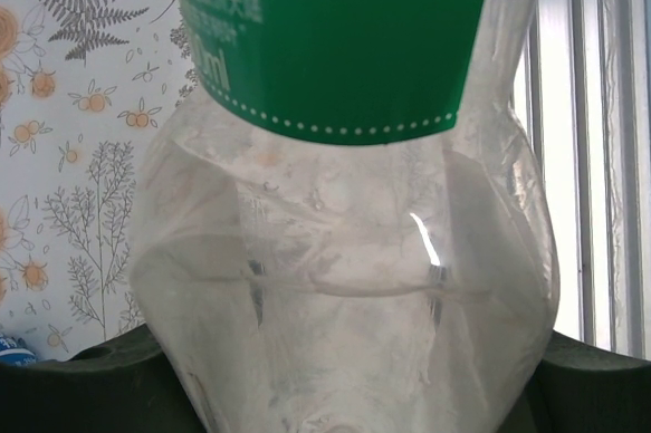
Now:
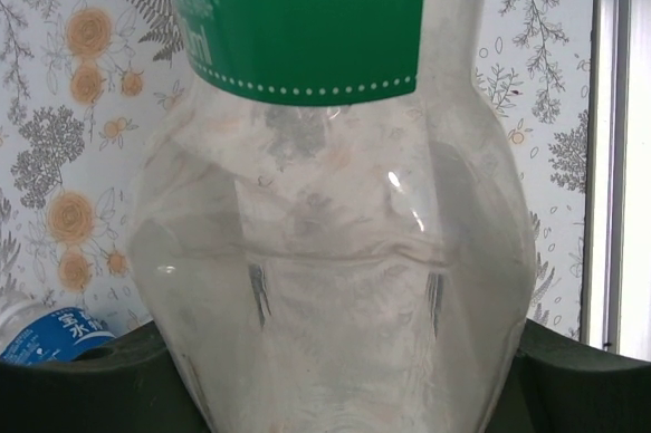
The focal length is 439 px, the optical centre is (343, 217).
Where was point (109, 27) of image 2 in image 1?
[16, 25]
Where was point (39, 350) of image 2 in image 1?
out of view
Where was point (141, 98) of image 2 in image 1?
[54, 100]
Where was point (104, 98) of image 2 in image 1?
[13, 101]
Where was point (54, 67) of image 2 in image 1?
out of view
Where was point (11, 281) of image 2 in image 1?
out of view
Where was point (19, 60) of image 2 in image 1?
out of view
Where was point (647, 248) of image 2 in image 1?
[568, 224]
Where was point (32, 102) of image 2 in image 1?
out of view
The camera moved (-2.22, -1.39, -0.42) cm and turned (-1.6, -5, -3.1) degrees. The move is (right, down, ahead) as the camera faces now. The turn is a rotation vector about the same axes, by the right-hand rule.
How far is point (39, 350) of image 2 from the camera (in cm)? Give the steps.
Same point in image 1: out of view, so can't triangulate
Depth by eye ≈ 27.9 cm
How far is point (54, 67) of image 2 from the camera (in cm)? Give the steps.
Same point in image 1: out of view, so can't triangulate
Depth by eye ≈ 34.7 cm
